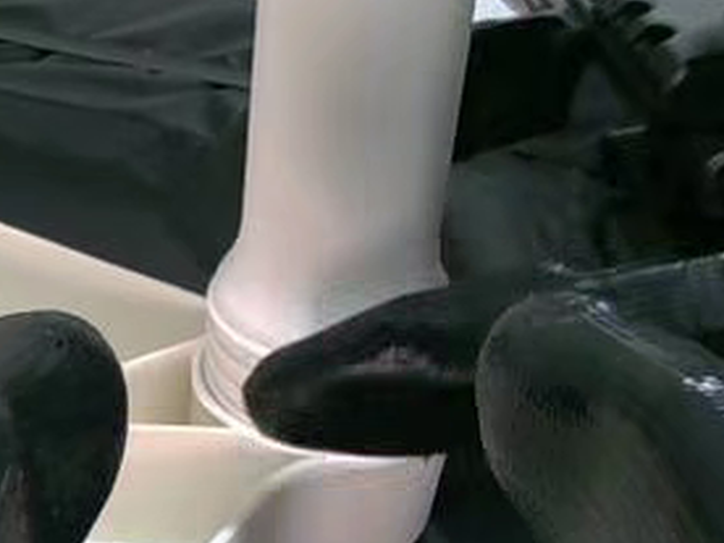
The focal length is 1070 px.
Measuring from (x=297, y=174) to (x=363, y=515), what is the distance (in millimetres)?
68

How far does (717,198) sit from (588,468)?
0.324ft

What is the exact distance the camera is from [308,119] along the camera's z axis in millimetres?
173

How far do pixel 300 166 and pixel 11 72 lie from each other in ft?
0.79

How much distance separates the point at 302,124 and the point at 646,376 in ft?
0.34

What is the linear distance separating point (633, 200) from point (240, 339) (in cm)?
7.2

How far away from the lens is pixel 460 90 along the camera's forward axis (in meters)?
0.18

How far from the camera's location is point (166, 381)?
0.686 feet

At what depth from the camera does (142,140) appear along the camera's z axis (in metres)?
0.35

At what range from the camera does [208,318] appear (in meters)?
0.21

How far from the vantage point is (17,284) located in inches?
9.18

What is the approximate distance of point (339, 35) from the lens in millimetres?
167

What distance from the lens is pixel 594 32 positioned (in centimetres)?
20.0

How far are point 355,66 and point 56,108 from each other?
0.22 m

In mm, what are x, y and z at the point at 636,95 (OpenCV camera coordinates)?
(45, -30, 188)

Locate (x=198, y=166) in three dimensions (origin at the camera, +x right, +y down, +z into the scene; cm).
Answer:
(-5.3, -3.4, 34.0)

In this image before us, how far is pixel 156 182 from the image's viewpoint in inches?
12.93

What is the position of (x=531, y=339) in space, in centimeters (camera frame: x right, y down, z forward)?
(1.4, 0.6, 9.5)
